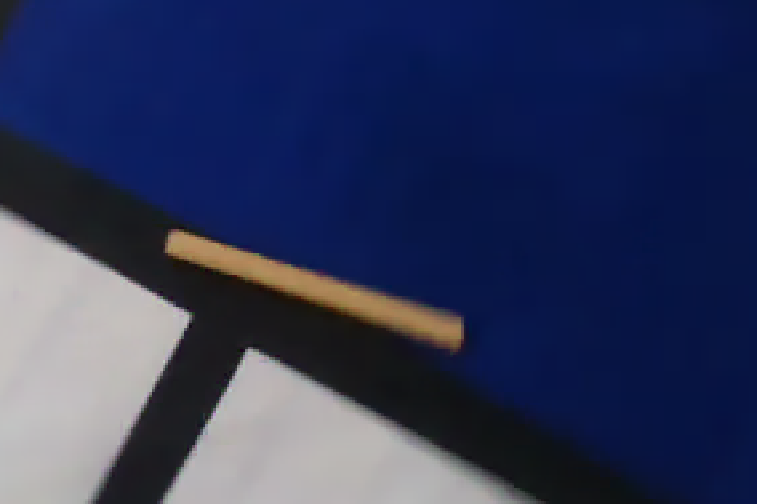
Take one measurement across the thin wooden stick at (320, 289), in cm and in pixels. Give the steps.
Physical span ~ 10.2 cm
Edge pixels: (168, 238), (461, 336)
Span in pixels = sqrt((461 - 168)**2 + (336 - 238)**2) = 309 px
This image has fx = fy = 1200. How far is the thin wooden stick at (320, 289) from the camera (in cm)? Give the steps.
Distance from the camera = focal length * physical span / span in pixels = 1200 * 10.2 / 309 = 39.6 cm
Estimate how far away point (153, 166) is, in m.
0.401
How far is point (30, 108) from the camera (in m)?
0.401
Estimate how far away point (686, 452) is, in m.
0.399
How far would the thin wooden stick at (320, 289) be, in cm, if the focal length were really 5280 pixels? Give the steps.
Distance from the camera = focal length * physical span / span in pixels = 5280 * 10.2 / 309 = 174.3 cm
